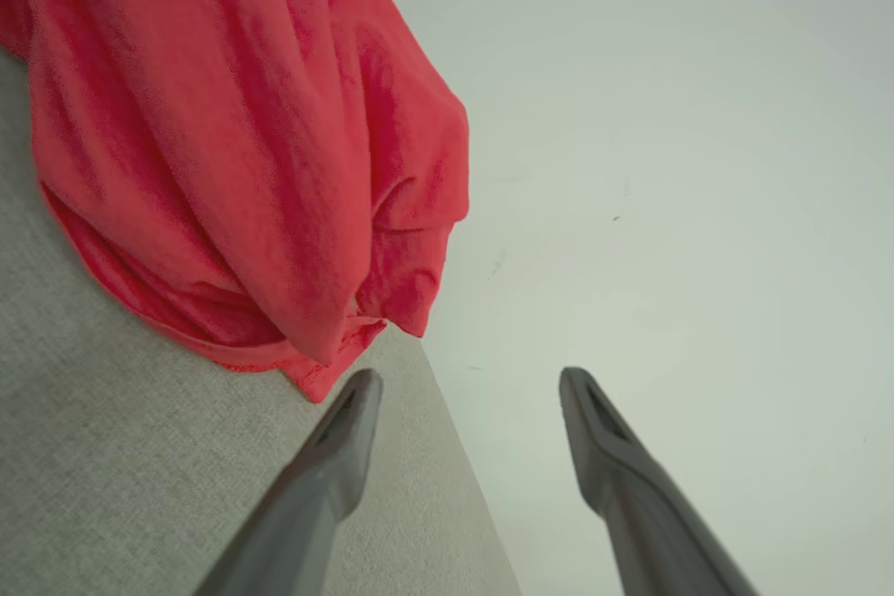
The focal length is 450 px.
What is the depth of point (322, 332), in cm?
14.9
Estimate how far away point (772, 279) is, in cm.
56.8
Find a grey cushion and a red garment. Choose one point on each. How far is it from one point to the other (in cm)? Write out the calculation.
Grey cushion: pixel (84, 452), depth ≈ 11.8 cm
Red garment: pixel (251, 121), depth ≈ 11.1 cm
Gap in the image plane ≈ 10.0 cm
Depth gap = 11.8 − 11.1 = 0.7 cm
Total distance = √(gap in the image plane² + depth gap²) = √(10.0² + 0.7²) = 10.0 cm
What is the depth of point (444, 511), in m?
0.34
